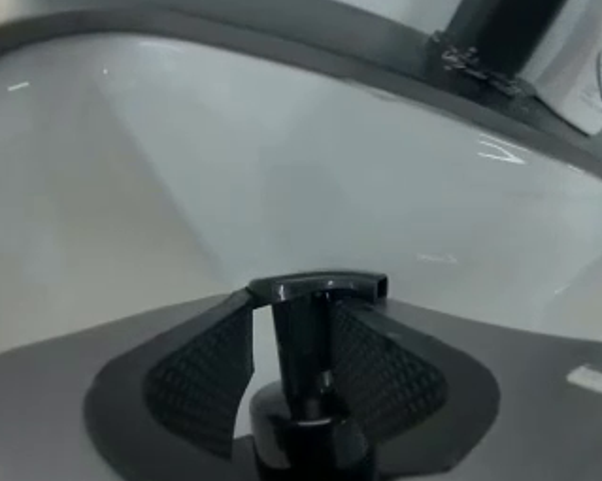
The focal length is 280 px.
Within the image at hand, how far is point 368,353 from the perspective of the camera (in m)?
0.08

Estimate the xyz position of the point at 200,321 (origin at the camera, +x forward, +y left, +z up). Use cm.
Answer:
(8.4, 2.9, -2.5)

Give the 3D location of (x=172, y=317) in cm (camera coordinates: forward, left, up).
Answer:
(8.6, 3.9, -2.5)

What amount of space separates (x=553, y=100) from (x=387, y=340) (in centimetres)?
20.1

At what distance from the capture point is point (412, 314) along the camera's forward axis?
0.09 meters

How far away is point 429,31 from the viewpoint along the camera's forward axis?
0.493ft

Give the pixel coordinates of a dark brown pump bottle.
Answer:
(308, 474)

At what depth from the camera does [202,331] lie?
0.254ft

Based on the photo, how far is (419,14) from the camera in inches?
5.56

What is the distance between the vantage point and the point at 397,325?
8.0 cm

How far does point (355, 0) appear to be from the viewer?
5.39 inches

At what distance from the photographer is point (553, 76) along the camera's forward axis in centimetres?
13.5

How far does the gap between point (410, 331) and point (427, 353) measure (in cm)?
1.1
